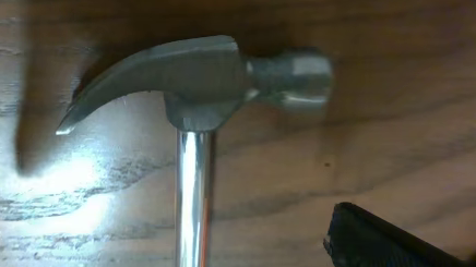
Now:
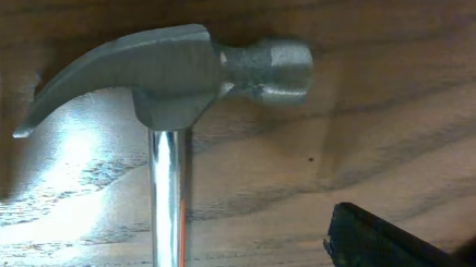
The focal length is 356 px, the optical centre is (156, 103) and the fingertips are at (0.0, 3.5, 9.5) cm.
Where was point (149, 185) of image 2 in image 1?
[175, 184]
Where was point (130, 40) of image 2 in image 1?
[164, 49]
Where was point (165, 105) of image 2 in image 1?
[194, 108]
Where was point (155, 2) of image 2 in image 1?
[185, 15]
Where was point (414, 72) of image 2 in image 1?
[428, 84]
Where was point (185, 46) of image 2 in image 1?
[214, 55]
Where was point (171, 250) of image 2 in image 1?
[194, 247]
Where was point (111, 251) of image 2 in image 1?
[135, 246]
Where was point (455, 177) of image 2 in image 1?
[468, 185]
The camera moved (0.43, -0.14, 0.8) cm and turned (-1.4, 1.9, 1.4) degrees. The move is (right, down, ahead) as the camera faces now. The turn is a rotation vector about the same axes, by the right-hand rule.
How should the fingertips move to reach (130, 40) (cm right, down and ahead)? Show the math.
Same point in image 1: (164, 49)
Lens distortion: small
With the camera's turn undone = (164, 49) rotated by (1.4, -1.9, -1.4) degrees = (151, 40)
Disparity in x = 151 − 130 = 21 px
Pixels from centre = 151 − 156 = -5 px
Depth = (focal length × move right − pixels from centre × move ahead) ÷ disparity = (356 × 0.43 − (-5) × 0.8) ÷ 21 = (153.08 − (-4)) ÷ 21 = 157.08 ÷ 21 = 7.5 cm
Right of the camera = (x − centre x) × depth ÷ focal length = (130 − 156) × 7.5 ÷ 356 = -0.5 cm
Down from the camera = (y − centre y) × depth ÷ focal length = (40 − 103) × 7.5 ÷ 356 = -1.3 cm
Offset = (right, down, depth) − fingertips = (-0.5, -1.3, 7.5) − (0.0, 3.5, 9.5) = (-0.5, -4.8, -2.0) cm
Would closing now pinch that exact spot? no
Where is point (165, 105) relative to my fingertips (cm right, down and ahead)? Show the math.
Same point in image 1: (194, 108)
Lens distortion: small
With the camera's turn undone = (194, 108) rotated by (1.4, -1.9, -1.4) degrees = (182, 99)
Disparity in x = 182 − 165 = 17 px
Pixels from centre = 182 − 156 = 26 px
Depth = (focal length × move right − pixels from centre × move ahead) ÷ disparity = (356 × 0.43 − 26 × 0.8) ÷ 17 = (153.08 − 20.8) ÷ 17 = 132.28 ÷ 17 = 7.8 cm
Right of the camera = (x − centre x) × depth ÷ focal length = (165 − 156) × 7.8 ÷ 356 = 0.2 cm
Down from the camera = (y − centre y) × depth ÷ focal length = (105 − 103) × 7.8 ÷ 356 = 0.0 cm
Offset = (right, down, depth) − fingertips = (0.2, 0.0, 7.8) − (0.0, 3.5, 9.5) = (0.2, -3.5, -1.7) cm
Would closing now pinch that exact spot? no
